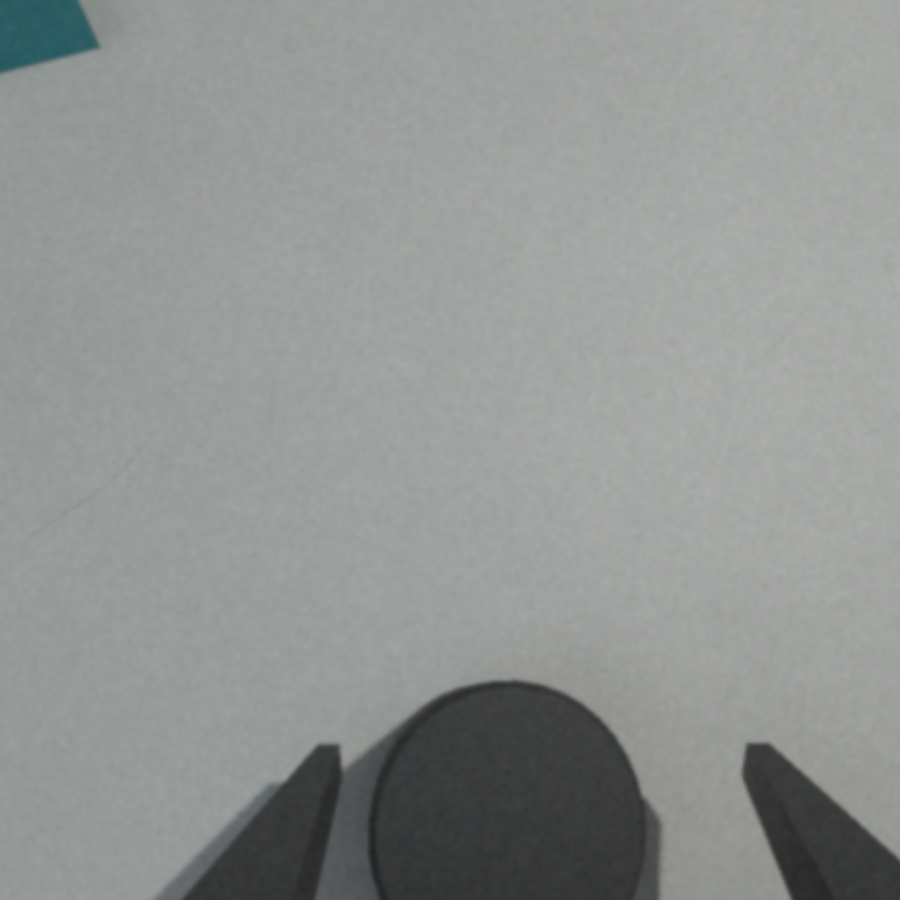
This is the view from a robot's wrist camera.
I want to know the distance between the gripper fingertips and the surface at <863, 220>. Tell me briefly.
Roughly 16.0 centimeters.
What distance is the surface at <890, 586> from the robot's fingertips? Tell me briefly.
Close to 9.2 centimeters.
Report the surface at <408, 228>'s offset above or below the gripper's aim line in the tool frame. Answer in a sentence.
Go 8.1 centimeters up.
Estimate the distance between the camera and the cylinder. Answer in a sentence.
It's roughly 10.5 centimeters from the lens.
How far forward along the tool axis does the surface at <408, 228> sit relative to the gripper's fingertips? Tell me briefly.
Around 8.5 centimeters to go.
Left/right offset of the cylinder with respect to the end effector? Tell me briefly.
Approximately 0.7 centimeters left.
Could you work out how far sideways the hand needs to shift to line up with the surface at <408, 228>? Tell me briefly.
For the surface at <408, 228>: 2.7 centimeters left.
